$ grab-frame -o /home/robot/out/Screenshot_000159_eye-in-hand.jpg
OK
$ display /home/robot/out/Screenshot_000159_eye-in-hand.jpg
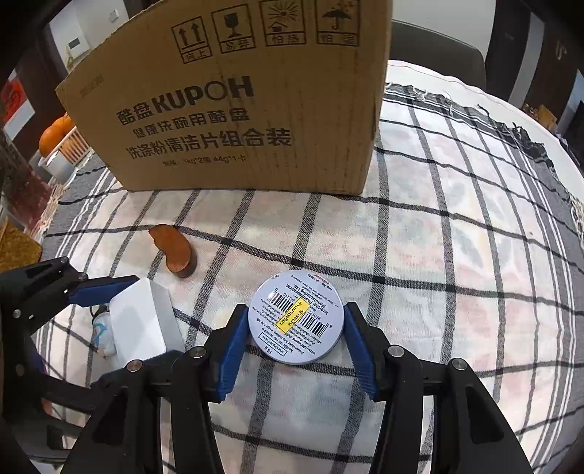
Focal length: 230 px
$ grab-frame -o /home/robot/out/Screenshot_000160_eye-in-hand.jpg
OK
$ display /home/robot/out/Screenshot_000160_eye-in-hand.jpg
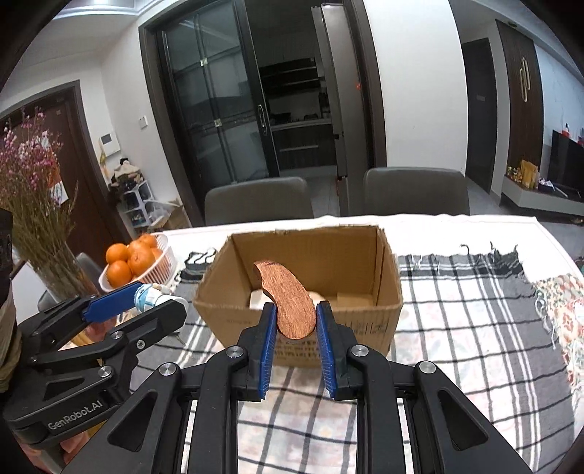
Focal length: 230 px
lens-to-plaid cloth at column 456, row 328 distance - 29.3 centimeters
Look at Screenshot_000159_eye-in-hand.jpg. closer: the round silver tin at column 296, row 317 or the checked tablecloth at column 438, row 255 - the round silver tin
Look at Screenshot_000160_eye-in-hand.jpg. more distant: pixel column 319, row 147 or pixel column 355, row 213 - pixel column 319, row 147
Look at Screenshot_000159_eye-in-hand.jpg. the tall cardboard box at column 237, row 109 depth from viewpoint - 10.0 centimeters
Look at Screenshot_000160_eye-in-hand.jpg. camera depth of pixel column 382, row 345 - 23.4 centimeters
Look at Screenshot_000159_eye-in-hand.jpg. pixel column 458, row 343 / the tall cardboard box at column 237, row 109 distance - 19.0 centimeters
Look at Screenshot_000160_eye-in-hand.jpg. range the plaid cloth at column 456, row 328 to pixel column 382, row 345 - 18.0 centimeters
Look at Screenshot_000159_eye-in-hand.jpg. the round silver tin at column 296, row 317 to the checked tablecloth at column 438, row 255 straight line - 10.7 centimeters
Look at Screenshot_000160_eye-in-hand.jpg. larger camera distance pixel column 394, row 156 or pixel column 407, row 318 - pixel column 394, row 156
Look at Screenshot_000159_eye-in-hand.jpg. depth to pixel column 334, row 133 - 10.8 centimeters
